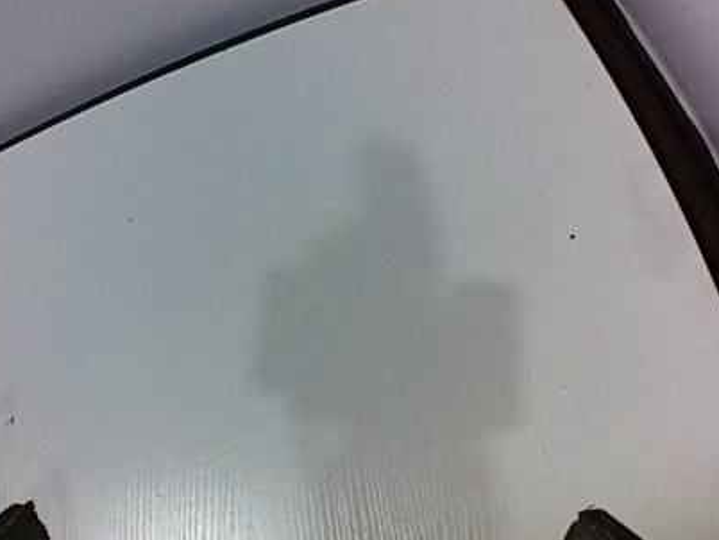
distant one of the point at x=426, y=190, the point at x=492, y=447: The point at x=426, y=190.
distant one of the point at x=571, y=329, the point at x=446, y=167: The point at x=446, y=167.
point-to-point distance the point at x=260, y=385–the point at x=426, y=190: 17 cm.
depth to the point at x=601, y=249: 35 cm.
estimated depth of the point at x=260, y=385: 38 cm.
the point at x=52, y=537 depth from viewpoint: 37 cm.
